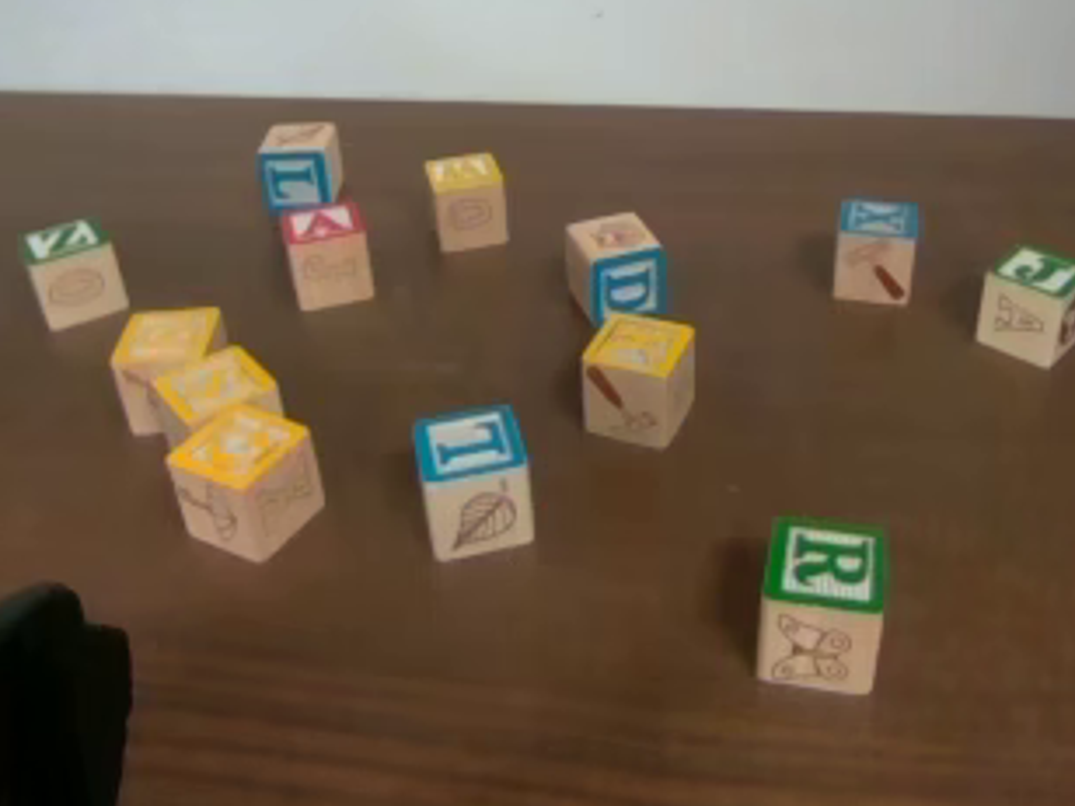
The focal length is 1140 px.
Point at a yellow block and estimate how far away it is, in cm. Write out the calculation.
Location: (640, 343)
Endpoints: (597, 337), (687, 351)
Apparent size = √((687 - 597)² + (351 - 337)²) = 91 px
True size ≈ 3.1 cm
Depth = focal length · true size / apparent size = 1140 · 3.1 / 91 = 38.8 cm
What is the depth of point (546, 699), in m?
0.295
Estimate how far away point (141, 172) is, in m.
0.572
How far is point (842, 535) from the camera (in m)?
0.302
